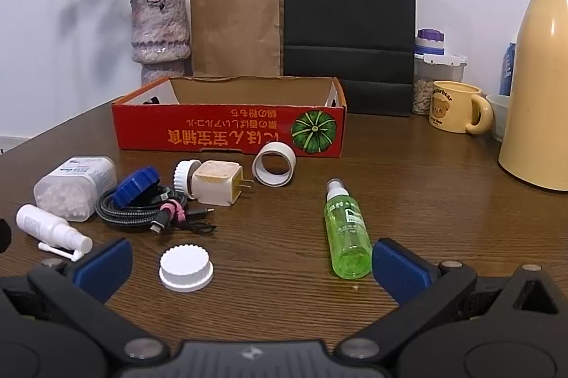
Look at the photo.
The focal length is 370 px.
In the real scene, the white spray bottle at (52, 227) and the yellow mug at (456, 106) are separated by 61.8cm, point to point.
The estimated depth of the red cardboard box from the camera is 49.4cm.
The camera sees the tape roll at a depth of 44.0cm.
In camera coordinates, the white spray bottle at (52, 227) has a depth of 28.6cm.
Measured across, the white lid comes to 4.1cm.
